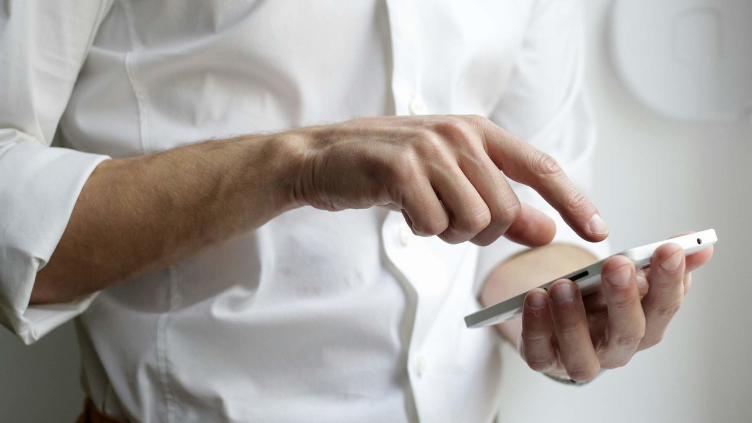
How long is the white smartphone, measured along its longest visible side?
approximately 0.132 m
